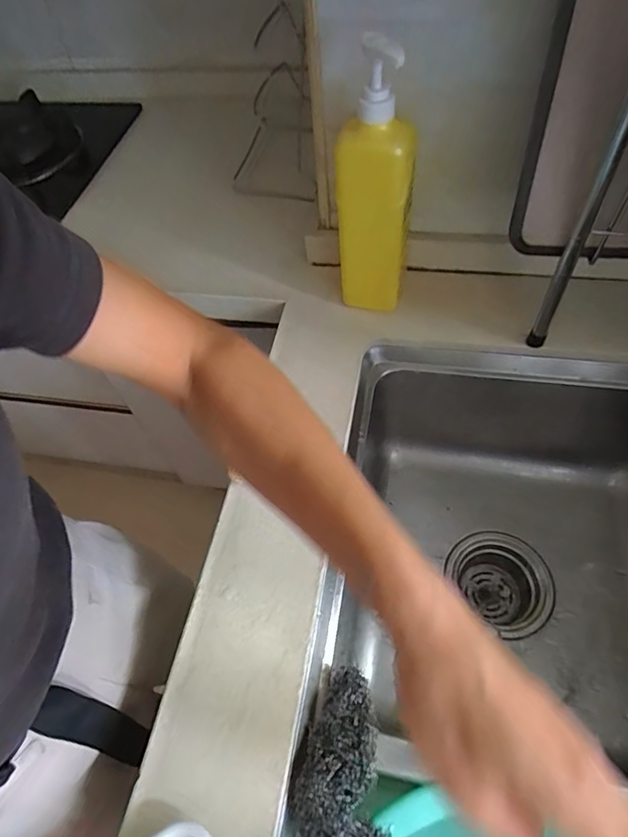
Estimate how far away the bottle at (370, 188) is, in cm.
52.3
